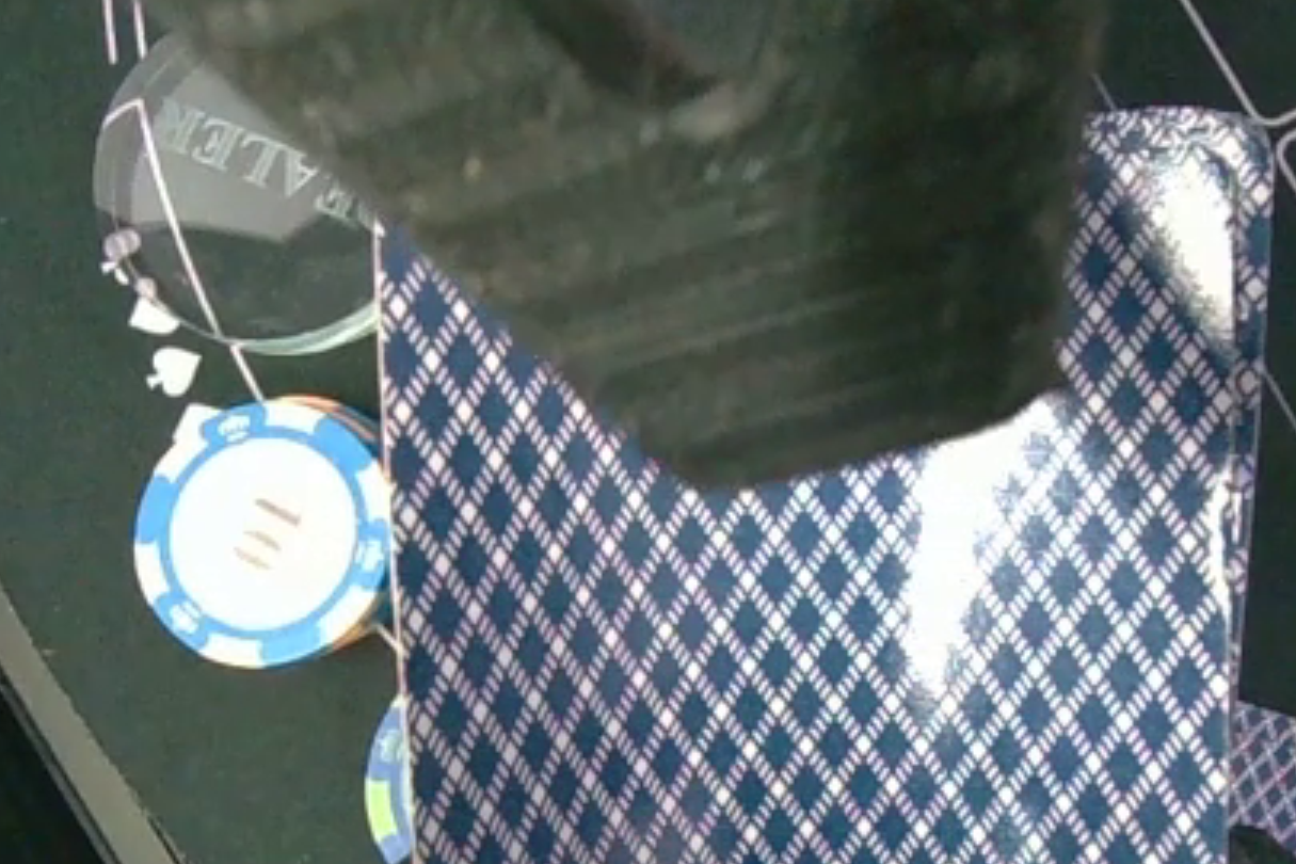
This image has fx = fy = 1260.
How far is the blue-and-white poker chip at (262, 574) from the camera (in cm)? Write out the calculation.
Real size: about 3.9 cm
Endpoints: (262, 404), (262, 667)
Size in pixels = 667 - 404 = 263 px
Distance from the camera = focal length * real size / size in pixels = 1260 * 3.9 / 263 = 18.7 cm
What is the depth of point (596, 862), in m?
0.083
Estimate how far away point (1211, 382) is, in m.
0.084
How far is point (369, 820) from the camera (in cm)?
19.6
